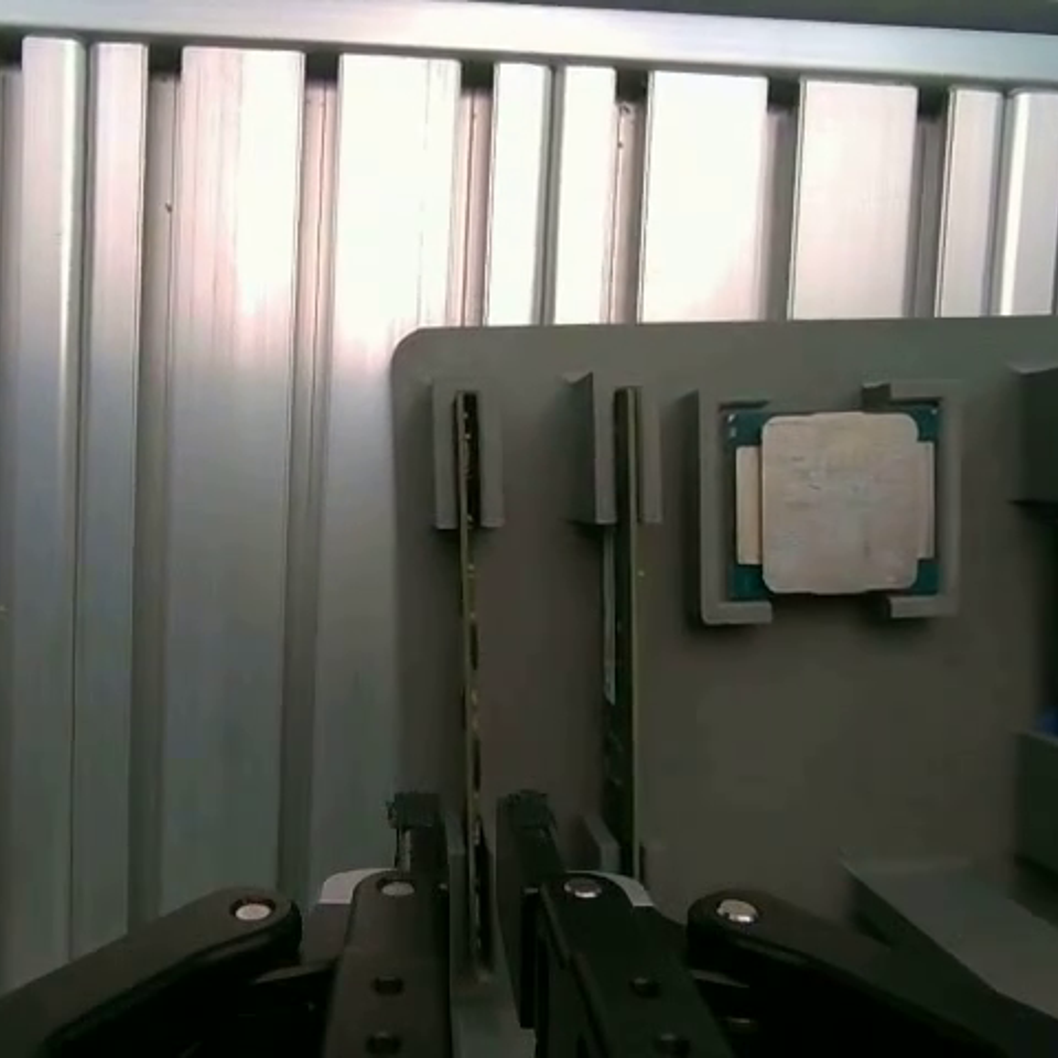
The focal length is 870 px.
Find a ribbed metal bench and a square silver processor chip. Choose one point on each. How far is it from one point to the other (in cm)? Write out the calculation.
Ribbed metal bench: at (150, 554), depth ≈ 22.6 cm
Square silver processor chip: at (840, 503), depth ≈ 20.7 cm
Gap in the image plane ≈ 17.1 cm
Depth gap = 22.6 − 20.7 = 1.9 cm
Straight-line distance = √(gap in the image plane² + depth gap²) = √(17.1² + 1.9²) = 17.2 cm
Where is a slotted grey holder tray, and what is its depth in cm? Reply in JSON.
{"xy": [746, 750], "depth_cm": 22.3}
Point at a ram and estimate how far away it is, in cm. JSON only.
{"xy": [472, 638], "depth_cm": 20.8}
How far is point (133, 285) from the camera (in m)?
0.222
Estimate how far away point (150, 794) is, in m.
0.229
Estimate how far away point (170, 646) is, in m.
0.227
